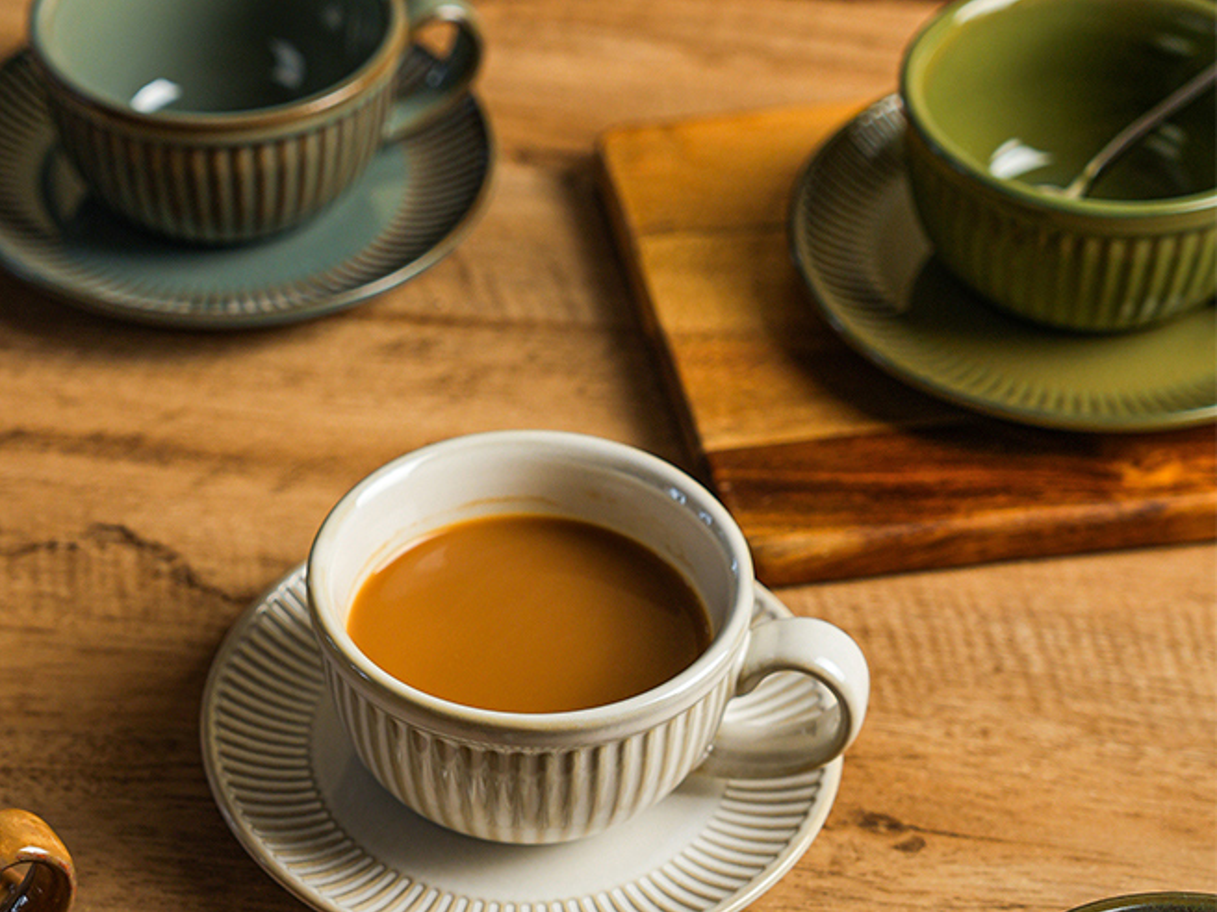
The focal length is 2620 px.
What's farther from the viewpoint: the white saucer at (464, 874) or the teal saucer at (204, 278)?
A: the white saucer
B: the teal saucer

B

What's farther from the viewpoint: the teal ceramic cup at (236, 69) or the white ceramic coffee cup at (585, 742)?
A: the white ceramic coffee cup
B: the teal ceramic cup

B

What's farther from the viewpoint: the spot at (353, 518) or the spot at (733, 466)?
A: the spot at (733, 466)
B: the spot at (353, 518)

A

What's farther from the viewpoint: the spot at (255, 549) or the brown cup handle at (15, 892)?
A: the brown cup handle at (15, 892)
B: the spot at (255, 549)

B

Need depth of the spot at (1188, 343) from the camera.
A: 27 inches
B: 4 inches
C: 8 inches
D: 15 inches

A

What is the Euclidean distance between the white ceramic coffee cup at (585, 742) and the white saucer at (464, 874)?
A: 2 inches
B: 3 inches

A

